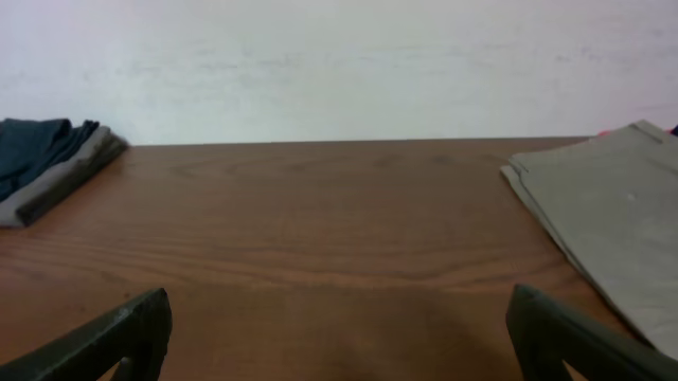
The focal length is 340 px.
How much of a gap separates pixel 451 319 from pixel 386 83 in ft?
1.218

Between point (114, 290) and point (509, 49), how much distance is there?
57.6 centimetres

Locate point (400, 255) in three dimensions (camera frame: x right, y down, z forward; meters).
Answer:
(0.066, 0.068, 0.351)

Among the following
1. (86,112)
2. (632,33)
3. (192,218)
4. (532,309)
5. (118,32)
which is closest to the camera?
(532,309)

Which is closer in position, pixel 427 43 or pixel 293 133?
pixel 427 43

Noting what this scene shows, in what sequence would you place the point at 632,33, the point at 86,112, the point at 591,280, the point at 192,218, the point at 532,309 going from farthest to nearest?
the point at 86,112 → the point at 632,33 → the point at 192,218 → the point at 591,280 → the point at 532,309

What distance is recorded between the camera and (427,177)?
484 millimetres

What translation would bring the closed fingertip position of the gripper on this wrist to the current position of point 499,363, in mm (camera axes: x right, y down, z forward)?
(118, 91, 151)

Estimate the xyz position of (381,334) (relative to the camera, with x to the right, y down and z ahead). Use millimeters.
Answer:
(37, 116, 272)

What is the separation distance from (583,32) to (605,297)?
383 mm

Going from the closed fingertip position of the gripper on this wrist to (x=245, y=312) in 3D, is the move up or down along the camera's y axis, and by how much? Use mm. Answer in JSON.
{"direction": "down", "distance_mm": 74}

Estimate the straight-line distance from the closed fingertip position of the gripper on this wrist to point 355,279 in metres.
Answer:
0.238

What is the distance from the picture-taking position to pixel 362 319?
11.32 inches

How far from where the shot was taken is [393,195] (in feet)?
1.475

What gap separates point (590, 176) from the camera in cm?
42.2

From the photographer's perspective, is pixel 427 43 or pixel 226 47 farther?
pixel 226 47

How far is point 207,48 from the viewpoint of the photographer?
1.774 feet

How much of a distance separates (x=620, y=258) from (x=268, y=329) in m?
0.317

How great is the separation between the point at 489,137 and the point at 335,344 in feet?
1.453

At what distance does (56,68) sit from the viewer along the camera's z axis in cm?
59.2

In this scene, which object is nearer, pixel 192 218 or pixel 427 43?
pixel 192 218

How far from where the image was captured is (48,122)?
0.578 meters

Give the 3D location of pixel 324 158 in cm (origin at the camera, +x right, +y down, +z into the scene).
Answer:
(-1.8, -5.0, 55.8)

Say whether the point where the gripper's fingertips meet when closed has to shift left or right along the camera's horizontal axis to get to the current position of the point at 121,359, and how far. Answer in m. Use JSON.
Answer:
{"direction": "left", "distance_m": 0.049}

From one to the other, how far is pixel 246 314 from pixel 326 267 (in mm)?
88

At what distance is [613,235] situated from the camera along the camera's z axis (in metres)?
0.332

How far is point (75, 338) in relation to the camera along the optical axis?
6.7 cm
